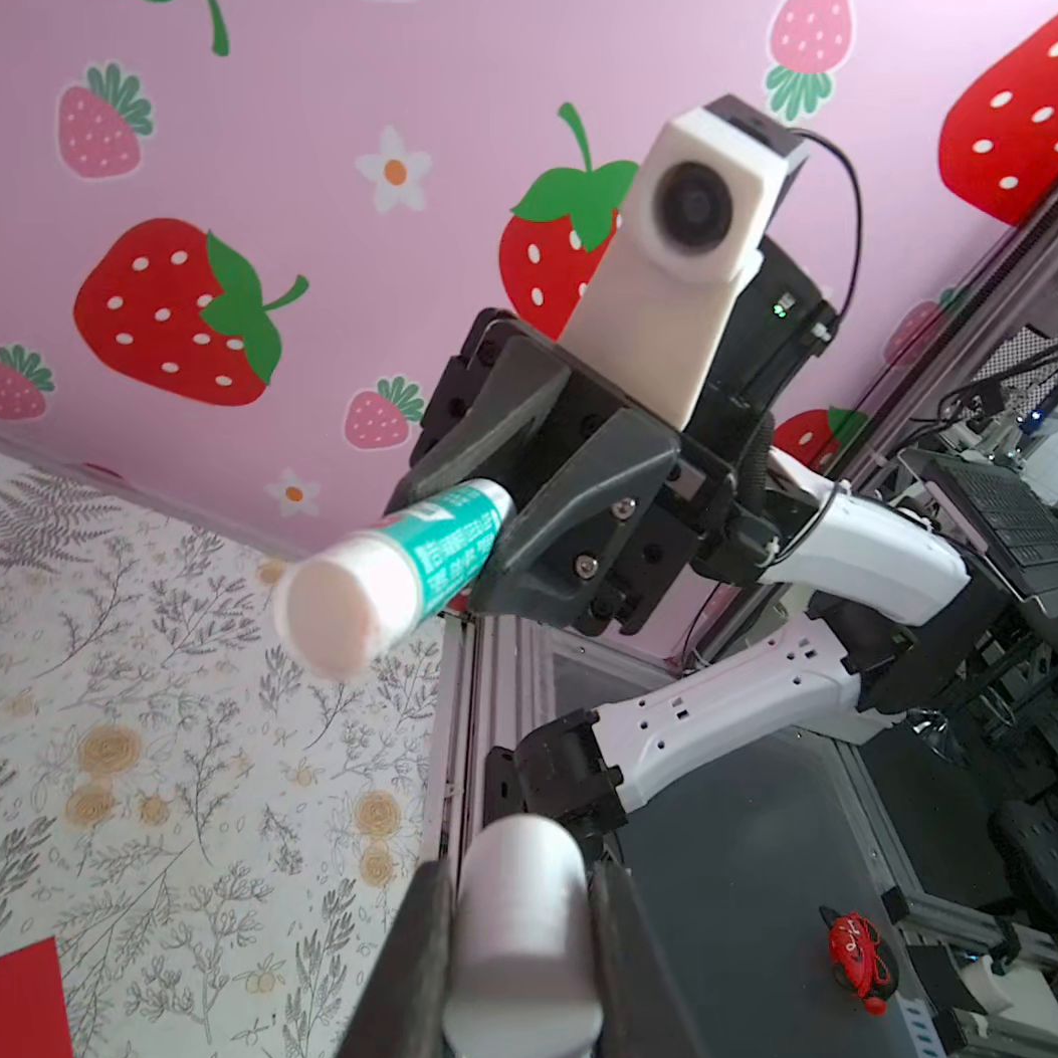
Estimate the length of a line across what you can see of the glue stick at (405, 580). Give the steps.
Actual span ≈ 1.8 cm
Edge pixels: (367, 530), (431, 614)
Span in pixels = sqrt((431 - 367)^2 + (614 - 530)^2) = 106 px
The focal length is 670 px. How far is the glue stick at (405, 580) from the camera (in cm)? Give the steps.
Distance from the camera = focal length * actual span / span in pixels = 670 * 1.8 / 106 = 11.4 cm
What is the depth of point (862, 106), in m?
0.547
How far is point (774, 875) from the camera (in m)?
0.686
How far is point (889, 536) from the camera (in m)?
0.422
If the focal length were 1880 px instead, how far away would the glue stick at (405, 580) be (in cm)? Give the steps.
Distance from the camera = focal length * actual span / span in pixels = 1880 * 1.8 / 106 = 31.9 cm
